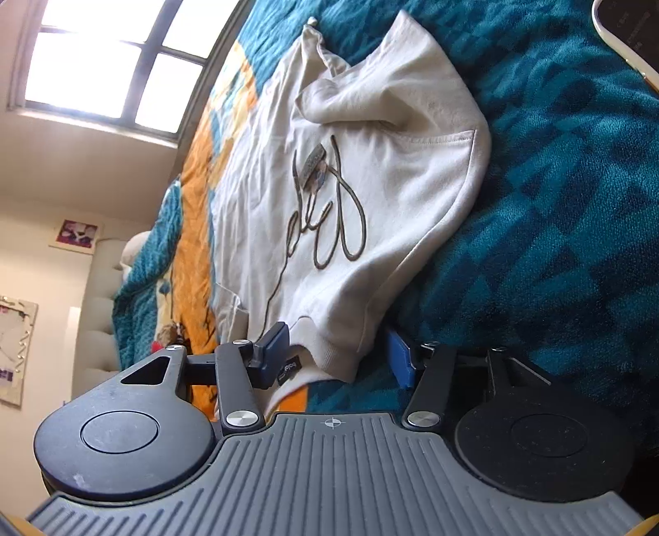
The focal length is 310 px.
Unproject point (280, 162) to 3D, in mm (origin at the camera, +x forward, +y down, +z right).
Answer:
(362, -119, -69)

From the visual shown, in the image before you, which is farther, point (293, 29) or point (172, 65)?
point (172, 65)

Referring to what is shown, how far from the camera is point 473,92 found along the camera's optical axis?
0.147m

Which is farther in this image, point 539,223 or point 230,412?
point 539,223

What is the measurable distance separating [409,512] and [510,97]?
0.555 ft

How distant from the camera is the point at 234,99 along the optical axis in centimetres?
79.8

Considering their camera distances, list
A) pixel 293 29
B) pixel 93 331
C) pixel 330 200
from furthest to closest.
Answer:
pixel 93 331
pixel 293 29
pixel 330 200

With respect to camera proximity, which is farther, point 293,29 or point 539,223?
point 293,29

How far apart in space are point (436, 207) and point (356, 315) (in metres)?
0.068

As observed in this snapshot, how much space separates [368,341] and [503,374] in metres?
0.085

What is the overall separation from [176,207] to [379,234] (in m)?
1.482

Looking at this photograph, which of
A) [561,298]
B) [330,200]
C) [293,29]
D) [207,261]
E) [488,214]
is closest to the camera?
[561,298]

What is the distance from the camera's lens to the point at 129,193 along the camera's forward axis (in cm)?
212.6

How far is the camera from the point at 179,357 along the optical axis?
0.081 metres

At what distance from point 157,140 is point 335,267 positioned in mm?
2419

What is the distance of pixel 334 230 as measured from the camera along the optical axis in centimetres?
24.4

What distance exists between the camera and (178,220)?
1.313m

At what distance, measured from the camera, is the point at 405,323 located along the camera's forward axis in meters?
0.148

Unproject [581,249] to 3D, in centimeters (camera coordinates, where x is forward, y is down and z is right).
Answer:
(7.8, -0.3, 8.1)

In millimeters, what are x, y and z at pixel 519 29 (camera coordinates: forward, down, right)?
(114, -131, 104)

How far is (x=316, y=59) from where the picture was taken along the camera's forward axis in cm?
31.1

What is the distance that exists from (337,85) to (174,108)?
2.302 m

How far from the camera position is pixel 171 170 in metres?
2.158
